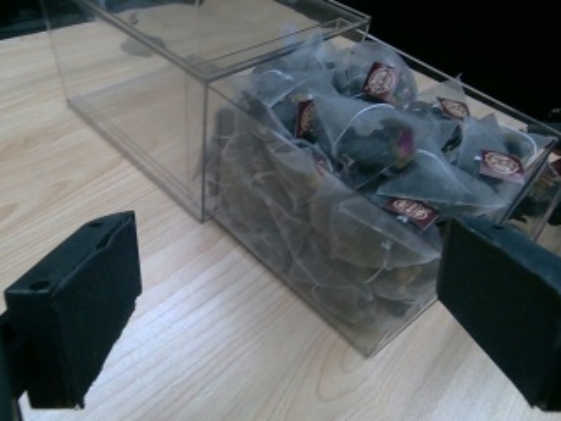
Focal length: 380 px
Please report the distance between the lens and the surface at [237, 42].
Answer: 36.2 cm
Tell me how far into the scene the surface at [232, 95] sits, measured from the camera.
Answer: 19.6 cm
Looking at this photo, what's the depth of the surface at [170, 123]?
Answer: 22.4 cm
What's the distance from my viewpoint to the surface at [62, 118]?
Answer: 31.2 cm
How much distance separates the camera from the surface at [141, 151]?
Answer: 27.0 cm
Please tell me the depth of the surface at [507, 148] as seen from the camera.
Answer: 21.4 cm
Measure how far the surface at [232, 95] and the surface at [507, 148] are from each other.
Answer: 15.1 cm
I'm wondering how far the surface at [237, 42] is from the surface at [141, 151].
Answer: 16.1 cm
